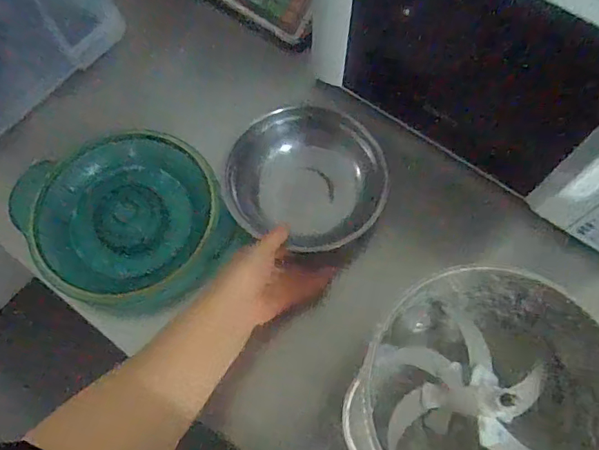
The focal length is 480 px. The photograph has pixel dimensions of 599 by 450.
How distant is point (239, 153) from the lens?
53.3 cm

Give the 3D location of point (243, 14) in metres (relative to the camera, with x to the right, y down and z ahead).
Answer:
(-0.074, -0.277, 0.633)

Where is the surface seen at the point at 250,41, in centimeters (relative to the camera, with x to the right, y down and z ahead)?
(-6.5, -24.5, 64.3)

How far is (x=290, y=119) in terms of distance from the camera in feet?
1.73

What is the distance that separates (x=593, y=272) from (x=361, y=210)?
0.864 feet

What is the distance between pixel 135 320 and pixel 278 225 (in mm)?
172

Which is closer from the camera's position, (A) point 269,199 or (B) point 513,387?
(B) point 513,387

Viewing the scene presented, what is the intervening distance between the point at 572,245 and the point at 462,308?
0.530 feet

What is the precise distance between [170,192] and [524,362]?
0.40m

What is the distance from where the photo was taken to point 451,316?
1.520 ft

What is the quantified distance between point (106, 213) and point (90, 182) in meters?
0.04

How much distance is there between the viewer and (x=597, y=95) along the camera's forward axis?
0.46 meters

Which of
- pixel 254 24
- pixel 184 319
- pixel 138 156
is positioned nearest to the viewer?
pixel 184 319

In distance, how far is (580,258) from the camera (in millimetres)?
524

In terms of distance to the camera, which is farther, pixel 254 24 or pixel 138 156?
pixel 254 24

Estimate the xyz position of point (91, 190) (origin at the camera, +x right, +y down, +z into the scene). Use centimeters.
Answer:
(-23.3, -3.9, 53.8)

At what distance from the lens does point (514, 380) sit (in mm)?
423

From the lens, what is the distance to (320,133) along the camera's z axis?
20.99 inches

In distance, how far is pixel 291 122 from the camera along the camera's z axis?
0.53 meters

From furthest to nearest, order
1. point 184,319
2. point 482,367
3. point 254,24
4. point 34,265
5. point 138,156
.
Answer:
point 254,24, point 138,156, point 34,265, point 482,367, point 184,319

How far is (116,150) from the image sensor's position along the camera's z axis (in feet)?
1.83

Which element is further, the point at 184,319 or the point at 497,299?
the point at 497,299

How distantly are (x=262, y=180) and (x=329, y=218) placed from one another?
0.292 feet
